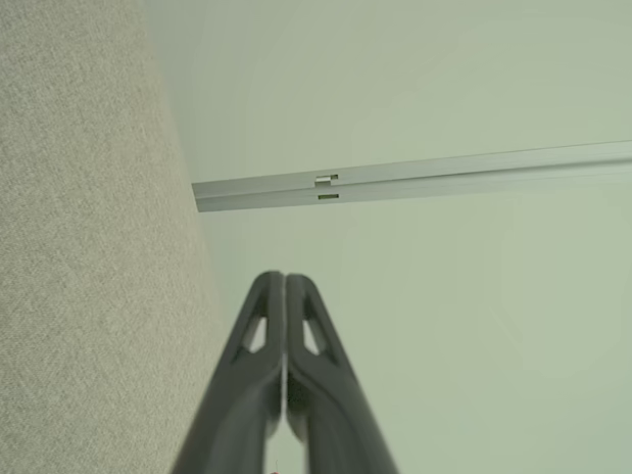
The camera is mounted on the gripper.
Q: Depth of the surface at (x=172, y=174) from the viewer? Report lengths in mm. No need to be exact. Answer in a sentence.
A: The surface at (x=172, y=174) appears at a camera distance of 375 mm.
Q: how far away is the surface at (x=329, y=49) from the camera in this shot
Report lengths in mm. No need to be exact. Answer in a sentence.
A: The estimated depth of the surface at (x=329, y=49) from the camera is 675 mm.
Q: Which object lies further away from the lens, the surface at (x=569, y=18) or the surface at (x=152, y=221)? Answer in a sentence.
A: Measured from the camera, the farther of the surface at (x=569, y=18) and the surface at (x=152, y=221) is the surface at (x=569, y=18).
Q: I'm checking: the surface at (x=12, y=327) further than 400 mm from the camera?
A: no
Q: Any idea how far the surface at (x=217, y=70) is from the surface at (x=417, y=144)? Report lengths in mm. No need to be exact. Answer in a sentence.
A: A string stretched from the surface at (x=217, y=70) to the surface at (x=417, y=144) would measure 299 mm.
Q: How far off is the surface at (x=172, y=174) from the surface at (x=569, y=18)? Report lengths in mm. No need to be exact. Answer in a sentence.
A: The real-world distance between the surface at (x=569, y=18) and the surface at (x=172, y=174) is approximately 560 mm.
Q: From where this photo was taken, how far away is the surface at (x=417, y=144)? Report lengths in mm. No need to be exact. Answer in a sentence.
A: From the viewpoint of this photo, the surface at (x=417, y=144) is 735 mm away.
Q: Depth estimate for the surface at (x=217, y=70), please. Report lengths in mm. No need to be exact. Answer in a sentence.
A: The surface at (x=217, y=70) is at a depth of 689 mm.
